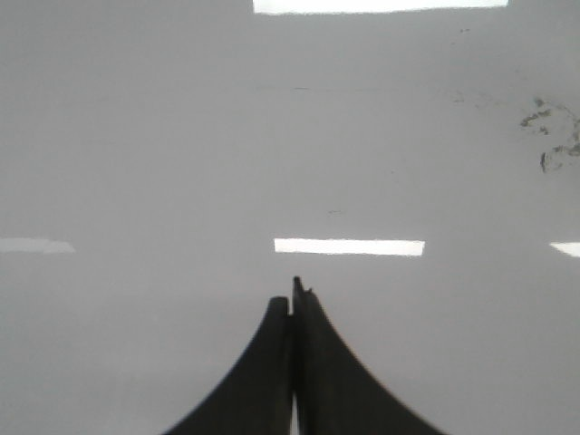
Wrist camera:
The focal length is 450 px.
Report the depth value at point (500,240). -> Measured from the camera, point (500,240) is 32.5 cm away.
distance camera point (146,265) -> Looking through the camera, point (146,265) is about 33.6 cm away.
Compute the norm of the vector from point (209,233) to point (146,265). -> Going straight from point (209,233) to point (146,265) covers 5.3 cm.
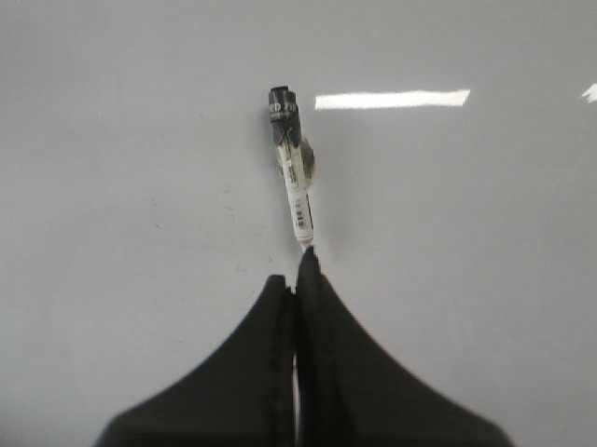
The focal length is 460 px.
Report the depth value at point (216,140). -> Measured from the camera, point (216,140) is 34.7 cm away.
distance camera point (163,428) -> Looking through the camera, point (163,428) is about 5.5 cm away.
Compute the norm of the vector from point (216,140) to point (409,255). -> Going straight from point (216,140) to point (409,255) covers 17.7 cm.
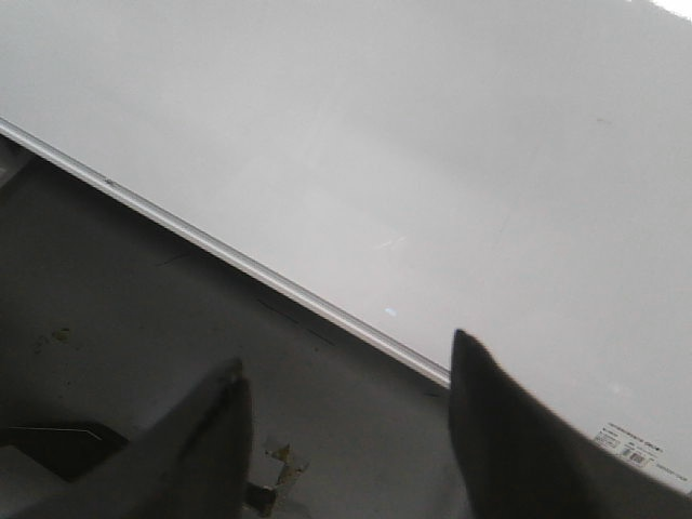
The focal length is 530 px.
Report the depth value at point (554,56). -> Measured from the camera, point (554,56) is 34.0 cm away.
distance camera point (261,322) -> Looking through the camera, point (261,322) is about 119.2 cm away.
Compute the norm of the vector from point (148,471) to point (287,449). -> Going straight from point (148,471) to point (287,449) covers 108.4 cm.
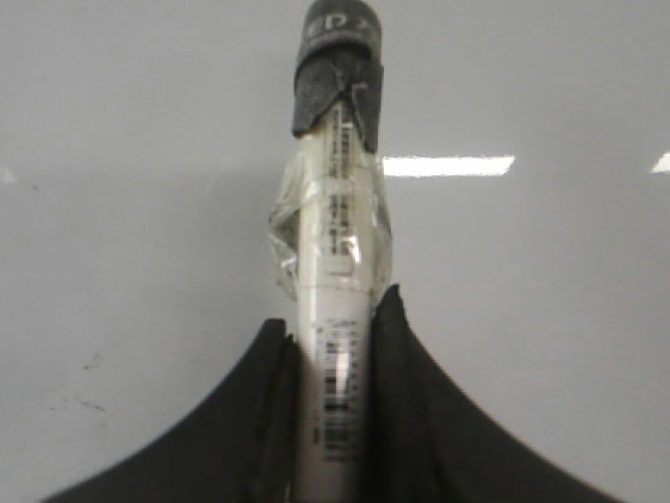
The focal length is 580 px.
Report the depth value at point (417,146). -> Measured from the camera, point (417,146) is 20.0 cm away.
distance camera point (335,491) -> Looking through the camera, point (335,491) is about 10.5 cm away.
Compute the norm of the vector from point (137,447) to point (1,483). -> Going straight from point (137,447) to point (1,483) covers 4.5 cm.
